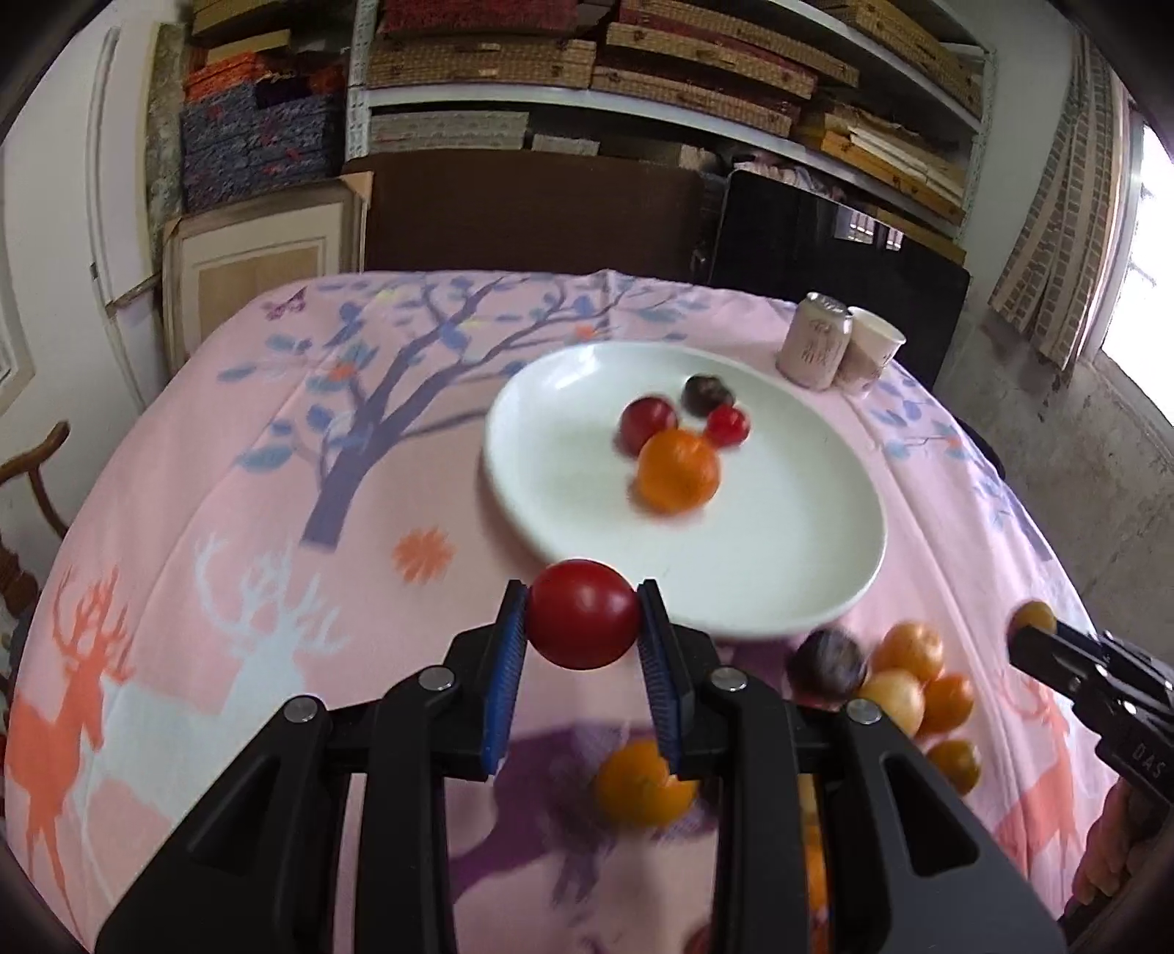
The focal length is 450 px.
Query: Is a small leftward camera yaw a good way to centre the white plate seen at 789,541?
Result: no
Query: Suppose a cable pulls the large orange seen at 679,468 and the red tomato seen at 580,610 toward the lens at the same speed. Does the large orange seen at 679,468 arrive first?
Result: no
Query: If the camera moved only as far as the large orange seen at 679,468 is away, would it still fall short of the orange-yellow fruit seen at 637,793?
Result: no
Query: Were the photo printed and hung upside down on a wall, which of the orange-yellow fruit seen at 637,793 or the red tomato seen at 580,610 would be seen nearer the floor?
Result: the red tomato
